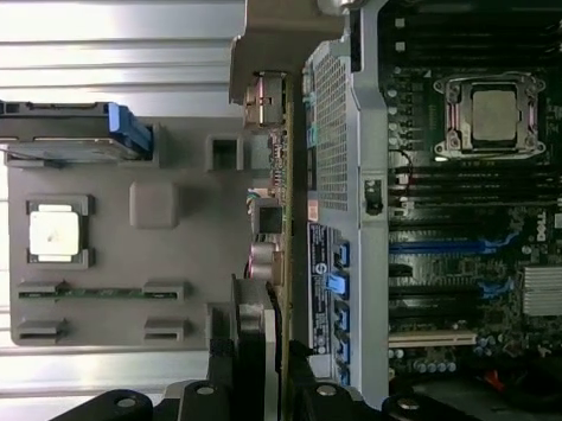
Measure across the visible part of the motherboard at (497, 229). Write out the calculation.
Physical size ≈ 30.6 cm
Endpoints: (497, 19), (497, 362)
Size in pixels = 362 − 19 = 343 px
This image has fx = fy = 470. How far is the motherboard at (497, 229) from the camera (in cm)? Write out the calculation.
Distance = focal length × physical size ÷ size in pixels = 470 × 30.6 ÷ 343 = 41.9 cm
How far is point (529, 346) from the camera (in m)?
0.427
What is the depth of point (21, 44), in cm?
42.2
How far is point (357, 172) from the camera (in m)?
0.266
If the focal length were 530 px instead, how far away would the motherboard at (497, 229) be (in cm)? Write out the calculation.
Distance = focal length × physical size ÷ size in pixels = 530 × 30.6 ÷ 343 = 47.3 cm
